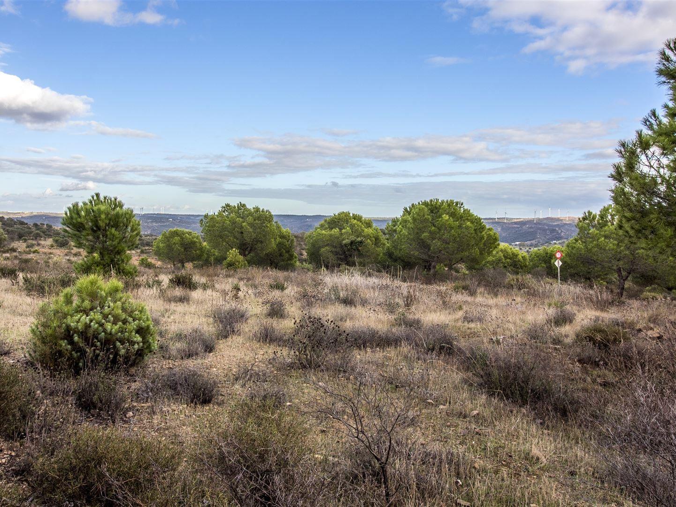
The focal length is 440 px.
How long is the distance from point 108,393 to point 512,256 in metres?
37.6

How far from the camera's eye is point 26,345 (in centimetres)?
596

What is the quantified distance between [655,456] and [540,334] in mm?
5383

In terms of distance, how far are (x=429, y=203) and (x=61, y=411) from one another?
81.4ft

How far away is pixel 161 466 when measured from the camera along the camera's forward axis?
269 centimetres

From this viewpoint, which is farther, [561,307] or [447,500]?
[561,307]

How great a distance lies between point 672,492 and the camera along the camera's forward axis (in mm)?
2794

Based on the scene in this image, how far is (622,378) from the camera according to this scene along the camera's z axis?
5422 mm

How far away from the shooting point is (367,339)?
7597 millimetres

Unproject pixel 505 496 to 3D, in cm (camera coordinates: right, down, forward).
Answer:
(114, 167, 306)

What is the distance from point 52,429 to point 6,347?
3.54 metres

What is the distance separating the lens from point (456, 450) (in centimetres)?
373

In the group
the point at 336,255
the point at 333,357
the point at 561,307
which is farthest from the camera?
the point at 336,255

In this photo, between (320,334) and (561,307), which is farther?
(561,307)

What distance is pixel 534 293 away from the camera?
16.7 meters

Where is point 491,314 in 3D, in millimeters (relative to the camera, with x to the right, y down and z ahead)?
(3811, 1518, 11105)

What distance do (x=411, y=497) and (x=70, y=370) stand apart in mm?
3910

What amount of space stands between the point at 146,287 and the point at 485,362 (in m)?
10.1

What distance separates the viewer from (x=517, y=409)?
15.9ft

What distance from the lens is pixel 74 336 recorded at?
15.8 ft

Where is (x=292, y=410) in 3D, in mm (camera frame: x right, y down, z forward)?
(-406, 1388, 3839)

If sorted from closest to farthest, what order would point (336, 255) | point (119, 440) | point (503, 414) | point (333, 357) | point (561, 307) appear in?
1. point (119, 440)
2. point (503, 414)
3. point (333, 357)
4. point (561, 307)
5. point (336, 255)

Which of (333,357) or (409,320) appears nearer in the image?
(333,357)
